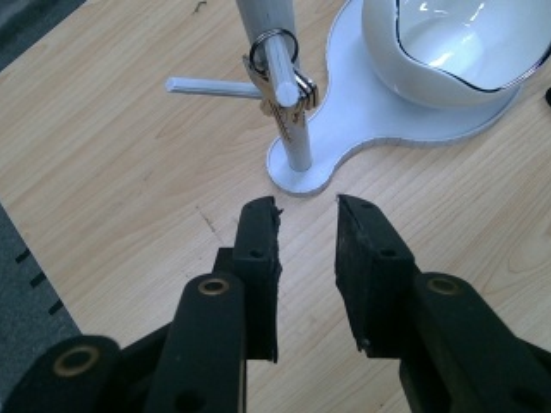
<question>How far away does point (76, 233) sit from the point where this was shot in mm? Tell me briefly.</question>
<answer>342 mm, roughly.</answer>
<question>Which one is farther, camera-wise: point (477, 308) or point (62, 61)? Tell me briefly.</question>
<answer>The farther one is point (62, 61).</answer>
<question>Please report the distance between the lens and point (142, 74). Give it in mm. Tell me briefly.</question>
<answer>It's roughly 367 mm from the lens.</answer>
<question>Find the distance between point (247, 21) and the camera. Give it in mm. Tell me briefly.</question>
<answer>Roughly 134 mm.</answer>
<question>What is the distance between point (62, 61) and point (76, 233), measured point to point in mm? Tell me briefly.</question>
<answer>I get 185 mm.</answer>
<question>How far is point (302, 283) from me, looking through this camera in mm? Tell me briefly.</question>
<answer>309 mm or so.</answer>
